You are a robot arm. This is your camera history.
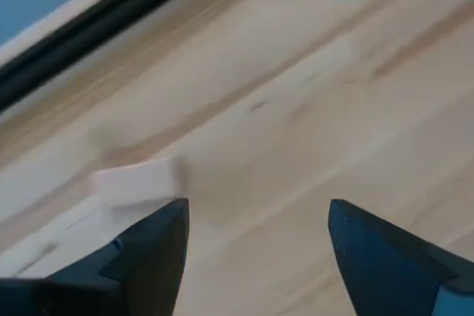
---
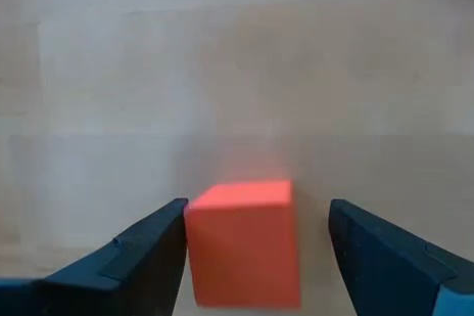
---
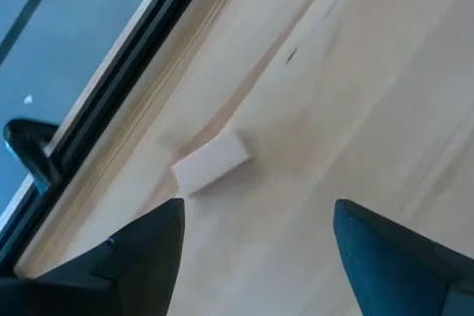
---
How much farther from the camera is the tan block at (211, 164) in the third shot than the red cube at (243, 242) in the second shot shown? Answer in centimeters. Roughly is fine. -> 17 cm
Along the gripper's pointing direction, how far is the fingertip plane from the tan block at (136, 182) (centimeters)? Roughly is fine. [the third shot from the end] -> 13 cm
